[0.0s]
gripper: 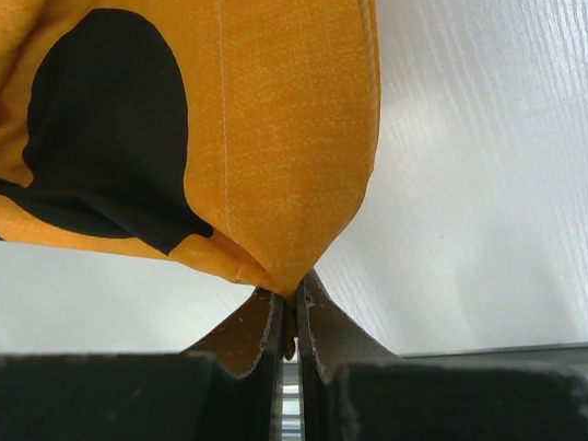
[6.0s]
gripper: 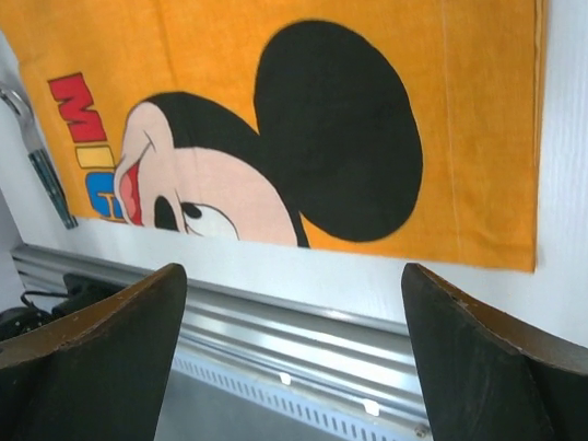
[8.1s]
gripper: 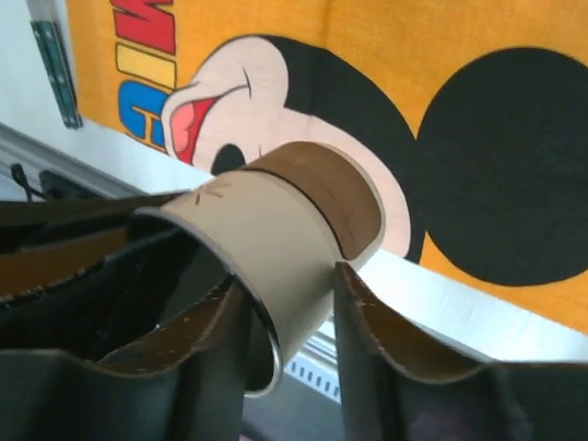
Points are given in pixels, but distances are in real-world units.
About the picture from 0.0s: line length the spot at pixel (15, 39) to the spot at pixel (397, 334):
26.7 centimetres
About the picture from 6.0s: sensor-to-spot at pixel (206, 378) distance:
55.9 centimetres
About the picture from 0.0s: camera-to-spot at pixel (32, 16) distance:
19.2 centimetres
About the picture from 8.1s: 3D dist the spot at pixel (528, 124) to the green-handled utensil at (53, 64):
46.3 centimetres
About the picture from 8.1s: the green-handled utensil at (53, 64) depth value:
45.8 centimetres
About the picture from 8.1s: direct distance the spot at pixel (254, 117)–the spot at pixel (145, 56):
12.5 centimetres
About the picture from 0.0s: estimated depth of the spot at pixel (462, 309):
25.1 centimetres
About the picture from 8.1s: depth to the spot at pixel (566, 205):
26.5 centimetres
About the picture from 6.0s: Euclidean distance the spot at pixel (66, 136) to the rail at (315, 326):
38.0 centimetres
